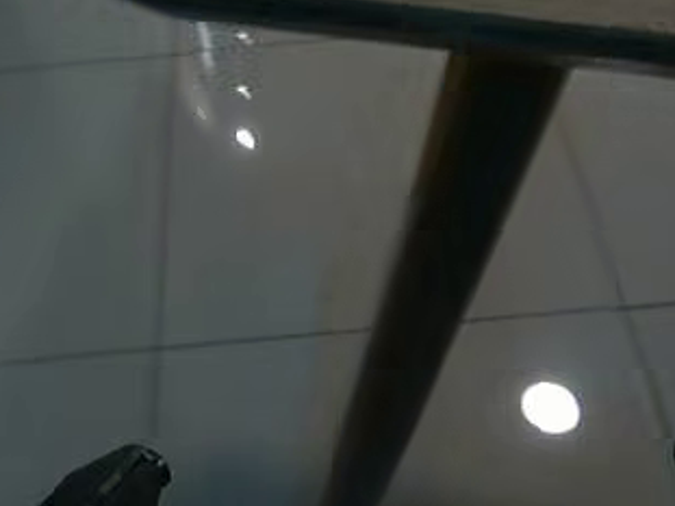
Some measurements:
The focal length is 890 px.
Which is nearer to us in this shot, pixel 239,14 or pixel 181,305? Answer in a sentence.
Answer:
Pretty sure it's pixel 239,14.
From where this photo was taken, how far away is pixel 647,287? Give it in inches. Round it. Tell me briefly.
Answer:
Roughly 42 inches from the viewpoint.
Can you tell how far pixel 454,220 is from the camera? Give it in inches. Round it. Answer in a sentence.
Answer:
I'd say 16 inches.
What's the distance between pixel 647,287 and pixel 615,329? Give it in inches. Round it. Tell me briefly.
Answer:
About 3 inches, straight-line.
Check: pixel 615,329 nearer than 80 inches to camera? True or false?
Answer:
True
